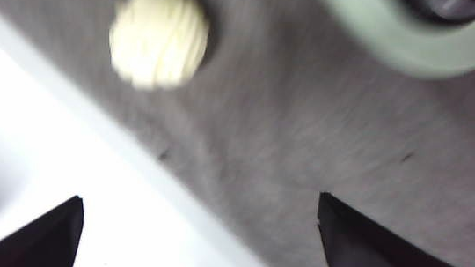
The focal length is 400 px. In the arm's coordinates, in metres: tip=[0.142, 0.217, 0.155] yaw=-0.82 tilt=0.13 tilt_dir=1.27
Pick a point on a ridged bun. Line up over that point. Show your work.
Ridged bun: pixel (158, 34)
Going straight down, the gripper lands at: (214, 106)
Gap right in the picture ≈ -0.030 m
Gap up in the picture ≈ 0.046 m
Picture right, in the arm's axes = (cos(yaw), sin(yaw)) = (cos(-0.82), sin(-0.82)) = (0.682, -0.731)
Picture up, in the arm's axes = (-sin(yaw), cos(yaw)) = (0.731, 0.682)
Move = gap right × picture right + gap up × picture up = -0.030 × (0.682, -0.731) + 0.046 × (0.731, 0.682) = (0.013, 0.053) m
Target = tip + move = (0.142, 0.217) + (0.013, 0.053) = (0.155, 0.270) m
Length of the move = √(0.013² + 0.053²) = 0.055 m
Lined up before moving (within 0.02 m)? 0.055 ≥ 0.02, so no
